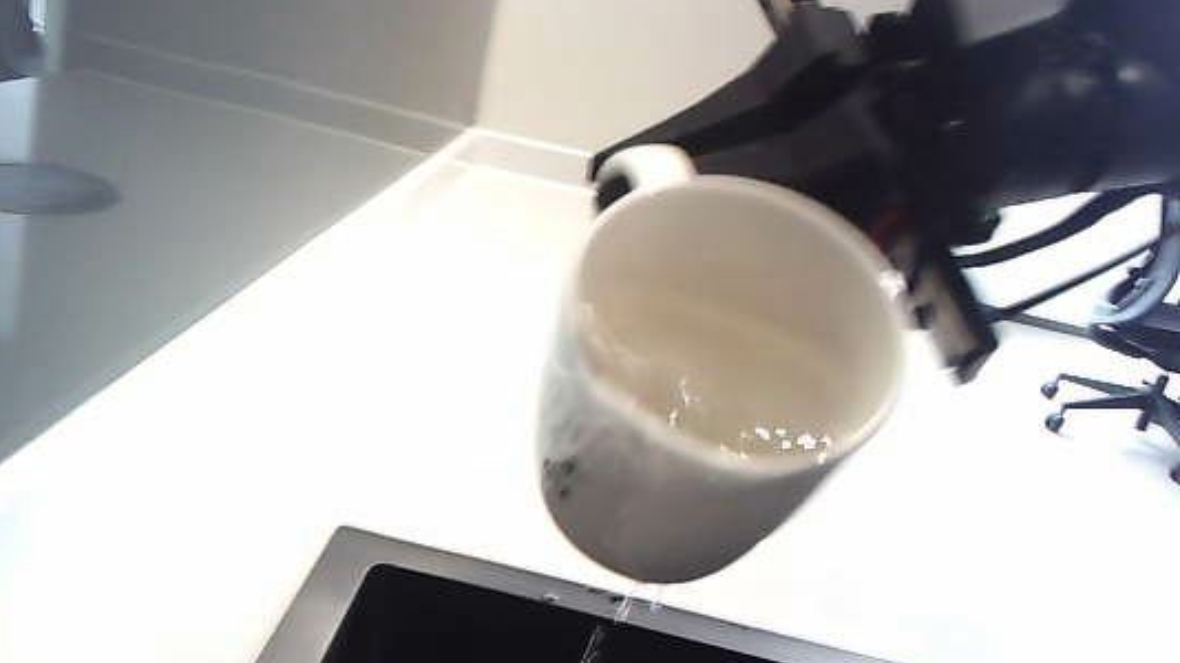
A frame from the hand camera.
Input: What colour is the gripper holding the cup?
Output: Black.
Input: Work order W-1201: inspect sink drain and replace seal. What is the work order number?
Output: W-1201
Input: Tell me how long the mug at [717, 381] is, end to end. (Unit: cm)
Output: About 12 centimeters
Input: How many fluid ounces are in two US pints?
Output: There are 32 US fluid ounces in two US pints.
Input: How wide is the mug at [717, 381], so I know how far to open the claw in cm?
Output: About 8 centimeters
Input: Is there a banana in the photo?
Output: No, there isn't.
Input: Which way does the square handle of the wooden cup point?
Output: The cup isn't wooden, and its handle is curved.
